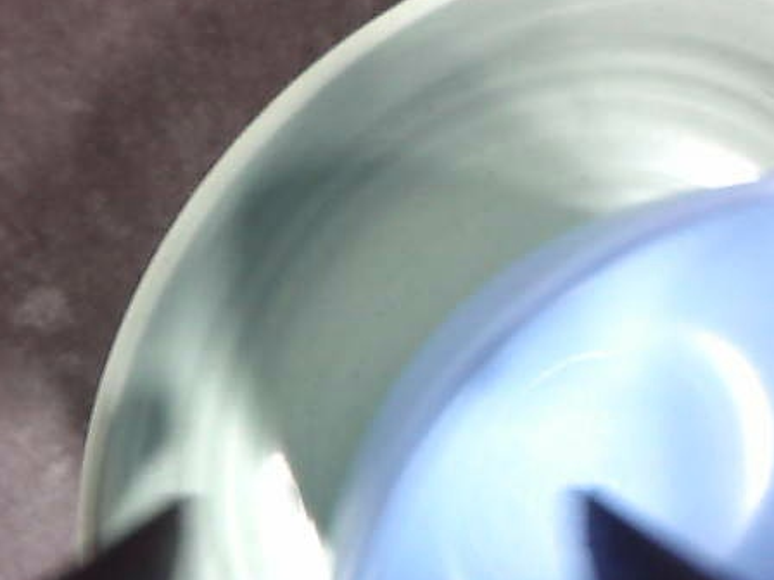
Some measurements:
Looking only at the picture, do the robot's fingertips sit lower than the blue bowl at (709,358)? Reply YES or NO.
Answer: YES.
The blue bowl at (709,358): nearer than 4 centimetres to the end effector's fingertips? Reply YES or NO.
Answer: NO.
